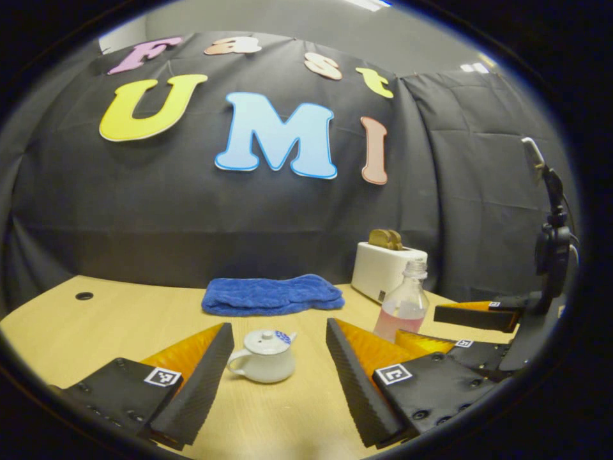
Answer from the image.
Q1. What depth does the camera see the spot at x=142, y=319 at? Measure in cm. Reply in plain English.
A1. The estimated depth of the spot at x=142, y=319 from the camera is 28.4 cm.

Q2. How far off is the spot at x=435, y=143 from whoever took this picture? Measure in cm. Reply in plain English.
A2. The z-distance from the camera to the spot at x=435, y=143 is 75.5 cm.

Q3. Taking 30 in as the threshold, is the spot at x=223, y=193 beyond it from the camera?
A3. No.

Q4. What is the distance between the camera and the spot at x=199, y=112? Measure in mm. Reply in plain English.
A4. The distance from the camera to the spot at x=199, y=112 is 461 mm.

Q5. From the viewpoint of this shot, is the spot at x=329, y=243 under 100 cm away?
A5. Yes.

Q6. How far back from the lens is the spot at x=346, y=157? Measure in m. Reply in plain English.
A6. The camera sees the spot at x=346, y=157 at a depth of 0.666 m.

